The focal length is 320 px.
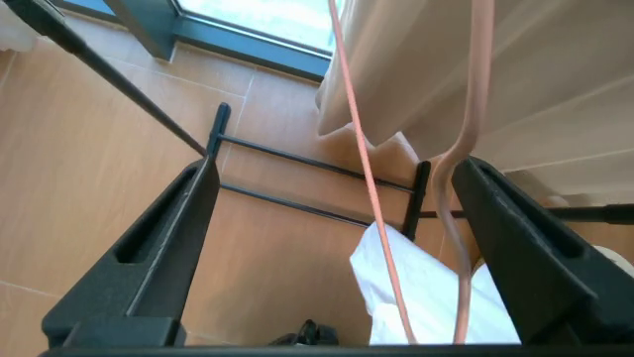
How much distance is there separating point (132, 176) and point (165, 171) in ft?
0.360

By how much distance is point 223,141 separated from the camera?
116.5 centimetres

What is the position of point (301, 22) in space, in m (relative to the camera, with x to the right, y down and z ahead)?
(-0.047, -0.585, 1.194)

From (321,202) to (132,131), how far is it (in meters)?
0.709

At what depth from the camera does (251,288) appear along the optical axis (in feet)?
3.497

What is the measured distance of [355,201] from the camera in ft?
3.845

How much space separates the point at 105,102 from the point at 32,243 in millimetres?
510

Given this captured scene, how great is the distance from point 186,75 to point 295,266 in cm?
80.0

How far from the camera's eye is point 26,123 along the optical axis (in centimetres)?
108.9

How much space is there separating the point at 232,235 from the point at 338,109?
0.547 metres

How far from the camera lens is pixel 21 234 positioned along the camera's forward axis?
1006 millimetres

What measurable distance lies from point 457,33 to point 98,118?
114.9cm

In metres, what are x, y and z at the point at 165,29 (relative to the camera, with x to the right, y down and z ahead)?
(-0.538, -0.548, 1.166)

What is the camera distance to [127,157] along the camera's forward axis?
1.105 metres

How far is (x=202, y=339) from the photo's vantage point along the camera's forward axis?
1.027 meters

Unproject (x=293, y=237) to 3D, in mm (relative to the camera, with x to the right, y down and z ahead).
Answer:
(-71, 197, 1119)

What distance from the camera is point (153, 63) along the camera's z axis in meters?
1.191

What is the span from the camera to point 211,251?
1074 mm
